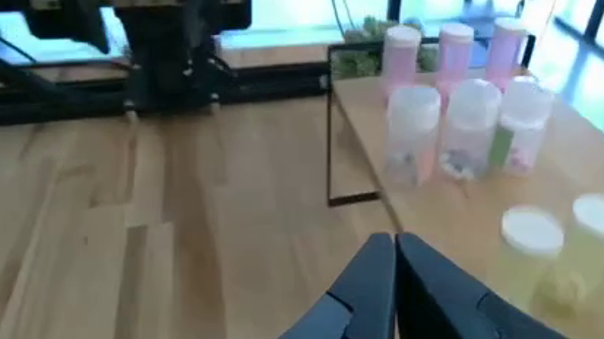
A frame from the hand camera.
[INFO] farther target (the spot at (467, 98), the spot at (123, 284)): the spot at (123, 284)
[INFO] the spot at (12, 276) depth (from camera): 44.7 cm
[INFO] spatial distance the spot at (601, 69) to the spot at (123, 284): 286.6 cm
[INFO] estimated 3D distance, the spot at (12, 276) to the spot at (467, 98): 41.6 cm
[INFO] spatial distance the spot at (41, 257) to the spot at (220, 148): 22.1 cm
